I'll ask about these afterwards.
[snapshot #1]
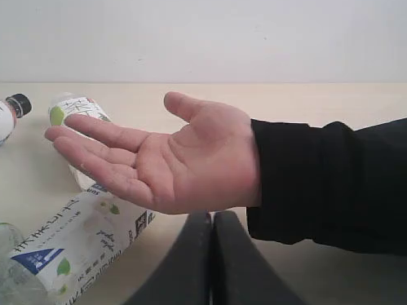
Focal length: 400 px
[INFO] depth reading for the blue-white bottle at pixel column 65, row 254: 30.4 cm
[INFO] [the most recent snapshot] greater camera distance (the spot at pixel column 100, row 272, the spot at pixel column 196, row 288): the spot at pixel column 100, row 272
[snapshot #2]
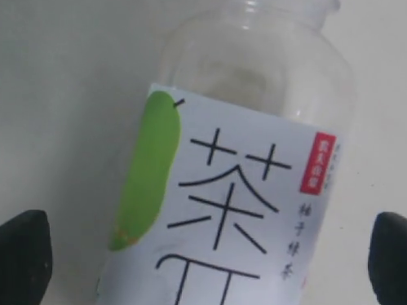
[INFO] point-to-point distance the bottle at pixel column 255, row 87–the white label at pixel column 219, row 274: 5.2 cm
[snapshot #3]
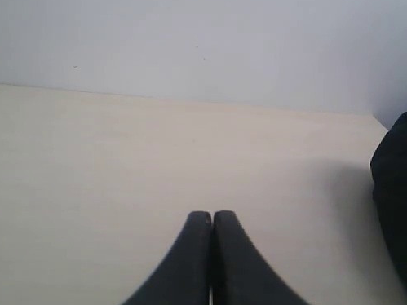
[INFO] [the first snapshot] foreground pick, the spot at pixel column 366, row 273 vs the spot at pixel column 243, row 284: the spot at pixel column 243, row 284
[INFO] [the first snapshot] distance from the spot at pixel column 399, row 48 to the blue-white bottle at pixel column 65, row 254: 58.8 cm
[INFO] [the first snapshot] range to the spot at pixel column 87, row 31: 64.6 cm
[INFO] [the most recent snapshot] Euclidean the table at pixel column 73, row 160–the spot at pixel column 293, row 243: 27.8 cm
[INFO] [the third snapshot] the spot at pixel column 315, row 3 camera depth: 61.1 cm
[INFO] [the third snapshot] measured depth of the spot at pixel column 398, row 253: 40.1 cm
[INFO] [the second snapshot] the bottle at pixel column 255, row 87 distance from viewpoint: 11.2 cm
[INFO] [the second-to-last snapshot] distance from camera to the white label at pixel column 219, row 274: 10.9 cm
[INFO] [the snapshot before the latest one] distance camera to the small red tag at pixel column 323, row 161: 10.7 cm
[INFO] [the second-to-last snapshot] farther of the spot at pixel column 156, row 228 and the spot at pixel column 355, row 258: the spot at pixel column 355, row 258
